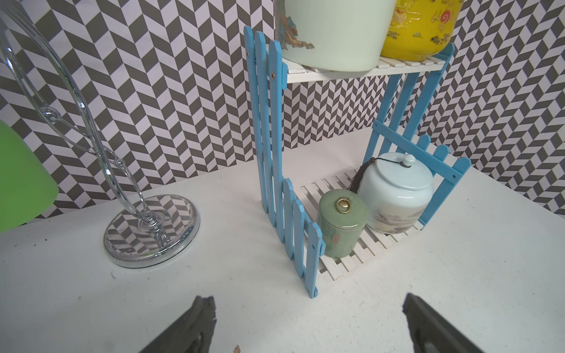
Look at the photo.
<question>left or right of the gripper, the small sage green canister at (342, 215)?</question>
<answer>right</answer>
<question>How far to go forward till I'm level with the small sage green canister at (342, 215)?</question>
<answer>203 mm</answer>
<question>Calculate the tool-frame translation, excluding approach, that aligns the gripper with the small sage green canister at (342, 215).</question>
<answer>68 mm right and 89 mm down</answer>
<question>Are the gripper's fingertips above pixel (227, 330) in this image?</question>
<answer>yes</answer>
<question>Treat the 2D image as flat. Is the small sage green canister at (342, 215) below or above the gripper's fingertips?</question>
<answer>above</answer>
